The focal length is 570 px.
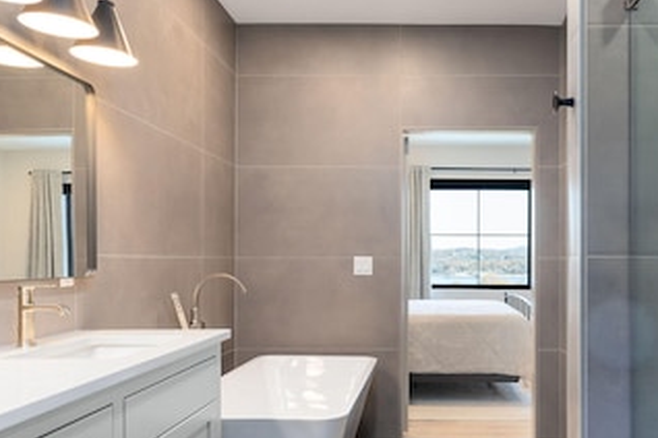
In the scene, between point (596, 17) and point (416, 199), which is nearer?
point (596, 17)

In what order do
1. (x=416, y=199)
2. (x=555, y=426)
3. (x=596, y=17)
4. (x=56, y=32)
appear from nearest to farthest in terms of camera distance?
(x=596, y=17) < (x=56, y=32) < (x=555, y=426) < (x=416, y=199)

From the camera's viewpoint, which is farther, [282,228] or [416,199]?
[416,199]

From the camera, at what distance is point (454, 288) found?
24.3 ft

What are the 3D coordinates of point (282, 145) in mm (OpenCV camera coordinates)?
(-266, -462, 3789)

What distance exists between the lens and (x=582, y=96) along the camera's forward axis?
1.43 m

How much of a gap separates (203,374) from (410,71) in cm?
247

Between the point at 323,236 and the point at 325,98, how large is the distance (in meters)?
0.89

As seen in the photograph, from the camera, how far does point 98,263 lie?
2.28m

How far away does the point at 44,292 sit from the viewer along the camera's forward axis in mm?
2048

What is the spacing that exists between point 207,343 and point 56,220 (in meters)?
0.65

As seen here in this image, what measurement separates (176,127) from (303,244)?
1141mm

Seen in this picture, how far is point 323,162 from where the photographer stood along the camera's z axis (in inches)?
147

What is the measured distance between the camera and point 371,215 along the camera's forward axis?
12.0 feet

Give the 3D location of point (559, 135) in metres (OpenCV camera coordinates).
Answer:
(1.49, -0.54, 3.48)

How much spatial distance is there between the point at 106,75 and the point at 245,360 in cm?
201

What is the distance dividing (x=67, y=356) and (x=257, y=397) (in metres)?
1.45

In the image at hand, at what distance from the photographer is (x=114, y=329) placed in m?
2.30

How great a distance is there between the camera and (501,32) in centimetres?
359

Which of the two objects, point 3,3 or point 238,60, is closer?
point 3,3

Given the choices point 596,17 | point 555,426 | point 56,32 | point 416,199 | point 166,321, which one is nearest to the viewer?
point 596,17

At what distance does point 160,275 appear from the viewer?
2760mm

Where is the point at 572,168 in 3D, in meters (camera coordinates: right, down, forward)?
(0.69, -0.14, 1.52)
